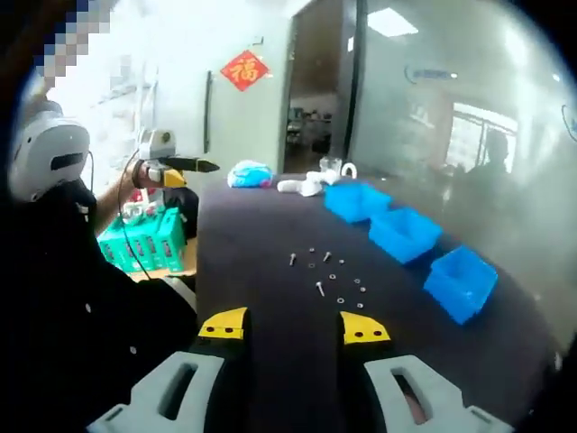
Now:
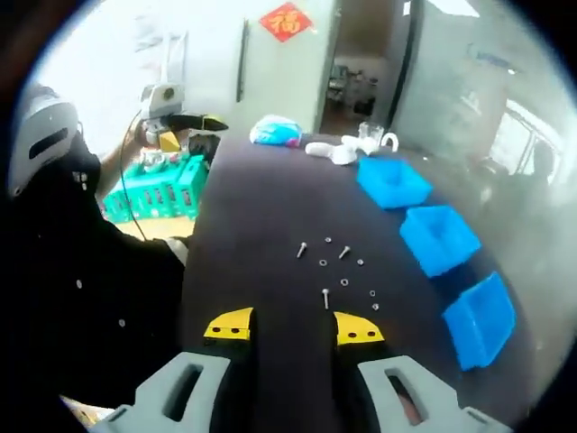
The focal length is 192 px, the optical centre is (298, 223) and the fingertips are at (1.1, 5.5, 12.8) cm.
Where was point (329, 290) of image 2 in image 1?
[321, 283]
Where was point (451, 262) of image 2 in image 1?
[419, 249]
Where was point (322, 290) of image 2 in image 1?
[316, 284]
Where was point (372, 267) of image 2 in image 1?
[352, 263]
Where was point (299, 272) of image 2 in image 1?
[293, 275]
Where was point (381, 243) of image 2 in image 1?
[356, 246]
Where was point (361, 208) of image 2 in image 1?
[333, 225]
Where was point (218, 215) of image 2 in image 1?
[214, 241]
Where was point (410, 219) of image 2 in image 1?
[375, 223]
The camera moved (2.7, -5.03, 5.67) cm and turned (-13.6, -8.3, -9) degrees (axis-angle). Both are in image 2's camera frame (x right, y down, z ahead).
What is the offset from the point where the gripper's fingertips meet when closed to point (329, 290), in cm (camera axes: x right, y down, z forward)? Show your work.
Match in image 1: (321, 283)
Lens distortion: small
Without the rotation = (321, 283) rotated by (13.6, 8.3, 9) degrees = (342, 241)
Shift in y = 241 - 290 = -49 px
Pixels from centre = 241 - 223 = 18 px
Depth = (focal length * move down - pixels from centre * move ahead) / shift = (192 * (-5.03) - 18 * 5.67) / (-49) = (-965.76 - 102.06) / (-49) = -1067.82 / (-49) = 21.8 cm
Right of the camera ~ 3.7 cm
Down from the camera ~ 8.1 cm
From the fingertips = (right, down, depth) - fingertips = (3.7, 8.1, 21.8) - (1.1, 5.5, 12.8) = (2.6, 2.6, 9.0) cm
Between the fingers? no
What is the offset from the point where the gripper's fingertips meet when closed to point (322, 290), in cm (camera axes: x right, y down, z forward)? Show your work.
Match in image 1: (316, 284)
Lens distortion: small
Without the rotation = (316, 284) rotated by (13.6, 8.3, 9) degrees = (337, 241)
Shift in y = 241 - 290 = -49 px
Pixels from centre = 241 - 223 = 18 px
Depth = (focal length * move down - pixels from centre * move ahead) / shift = (192 * (-5.03) - 18 * 5.67) / (-49) = (-965.76 - 102.06) / (-49) = -1067.82 / (-49) = 21.8 cm
Right of the camera ~ 2.8 cm
Down from the camera ~ 8.1 cm
From the fingertips = (right, down, depth) - fingertips = (2.8, 8.1, 21.8) - (1.1, 5.5, 12.8) = (1.7, 2.6, 9.0) cm
Between the fingers? no
